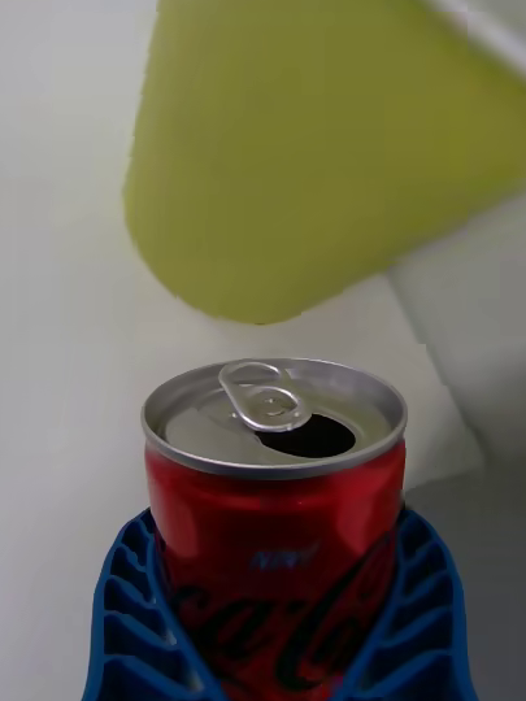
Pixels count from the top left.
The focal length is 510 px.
Prompt: Check the photo: how much farther is the point at x=166, y=61 than the point at x=264, y=99?
Response: ~1.3 inches

Prompt: Estimate the distance that separates the point at x=409, y=500 and the point at x=166, y=61.
Response: ~11.6 inches

Prompt: Is it more than 20 inches from the camera to the point at x=37, y=318? (Y/N)
Response: N

Prompt: I need the actual distance from the point at x=37, y=318 to the point at x=469, y=435, not the on-screen one.
Response: ~12.4 inches

Prompt: Depth to the point at x=295, y=229, please.
Response: ~8.9 inches

Prompt: Any idea how far the point at x=295, y=229 is from the point at x=264, y=99?
Response: ~2.5 inches

